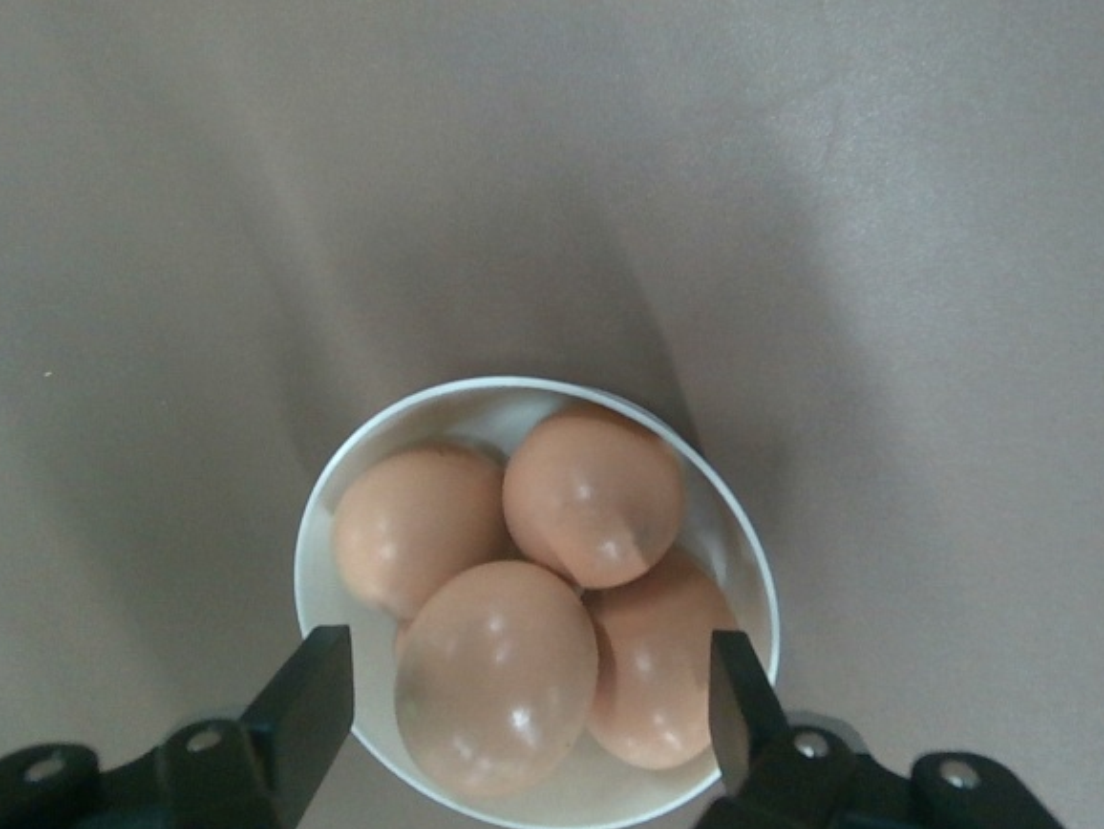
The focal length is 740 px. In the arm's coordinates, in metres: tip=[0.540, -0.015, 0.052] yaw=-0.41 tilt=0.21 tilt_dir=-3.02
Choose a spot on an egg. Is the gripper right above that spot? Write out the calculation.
Egg: pixel (495, 673)
Where the gripper would land: (536, 667)
Gap right in the image ≈ -0.005 m
Gap up in the image ≈ 0.008 m
Image right, in the arm's axes = (cos(yaw), sin(yaw)) = (cos(-0.41), sin(-0.41)) = (0.917, -0.399)
Image up, in the arm's axes = (-sin(yaw), cos(yaw)) = (0.399, 0.917)
Move = gap right × image right + gap up × image up = -0.005 × (0.917, -0.399) + 0.008 × (0.399, 0.917) = (-0.001, 0.009) m
Goal = tip + move = (0.540, -0.015) + (-0.001, 0.009) = (0.539, -0.006) m
Length of the move = √((-0.001)² + 0.009²) = 0.009 m
Lined up (within 0.02 m)? 0.009 < 0.02, so yes
